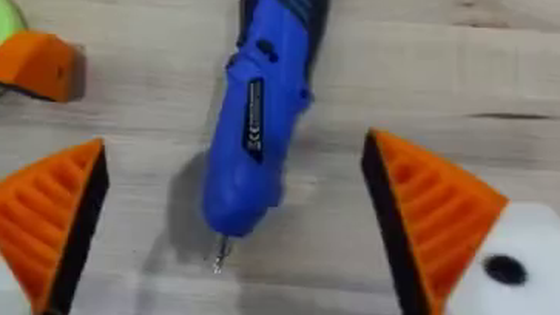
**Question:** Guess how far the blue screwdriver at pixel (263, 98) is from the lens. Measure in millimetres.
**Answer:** around 338 millimetres

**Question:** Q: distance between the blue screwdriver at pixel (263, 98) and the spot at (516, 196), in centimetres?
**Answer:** around 18.2 centimetres

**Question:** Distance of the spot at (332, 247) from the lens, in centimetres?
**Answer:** around 38.2 centimetres

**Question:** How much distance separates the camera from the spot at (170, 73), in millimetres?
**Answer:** around 379 millimetres

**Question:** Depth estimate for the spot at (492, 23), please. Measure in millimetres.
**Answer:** around 391 millimetres

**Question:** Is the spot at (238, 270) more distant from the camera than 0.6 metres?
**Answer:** nope

